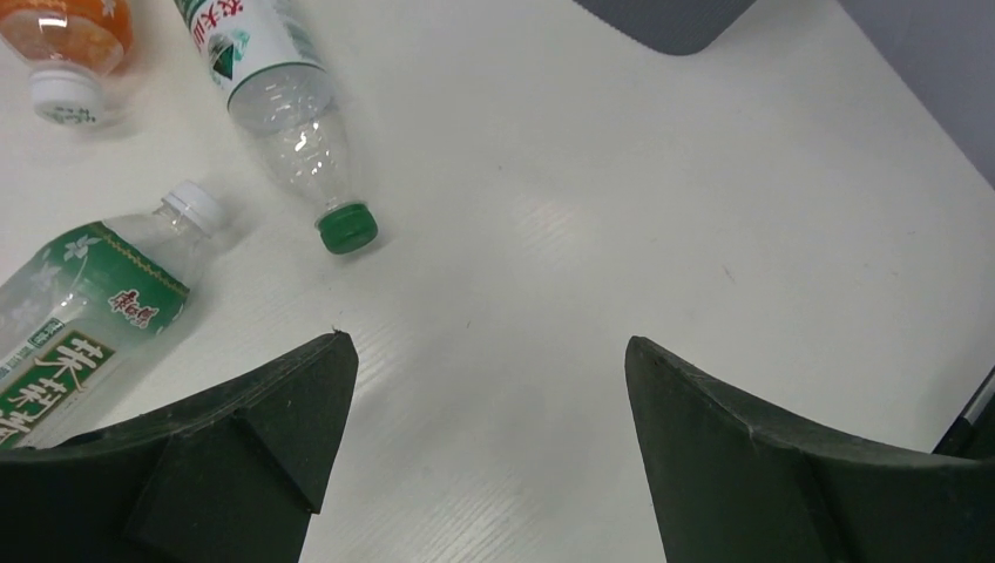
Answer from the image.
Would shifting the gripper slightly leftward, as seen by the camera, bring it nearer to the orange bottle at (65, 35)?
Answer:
Yes
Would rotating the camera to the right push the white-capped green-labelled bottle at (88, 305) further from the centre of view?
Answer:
Yes
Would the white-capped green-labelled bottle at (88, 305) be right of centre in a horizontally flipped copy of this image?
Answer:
Yes
